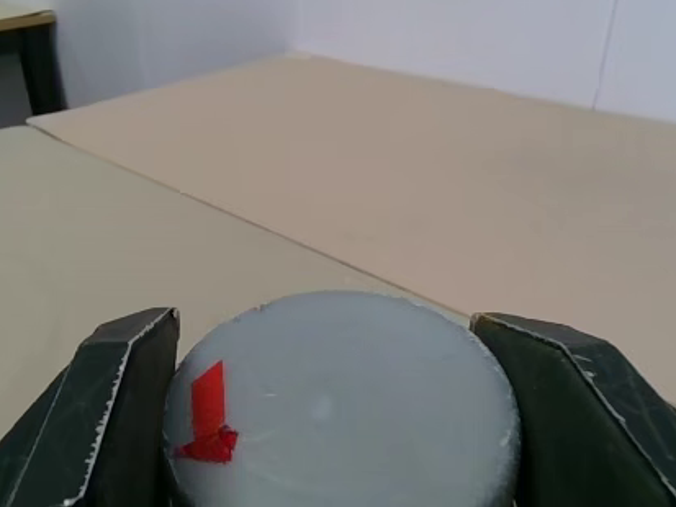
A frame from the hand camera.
Input: camera to the lid at [342, 429] distance pls
Roughly is fine.
Output: 0.08 metres
Input: Checking: how far is point [560, 383] from my camera right now? Roughly is fine.
Output: 0.08 metres
Input: What's the depth to point [388, 372]? Roughly is fine.
Output: 0.09 metres
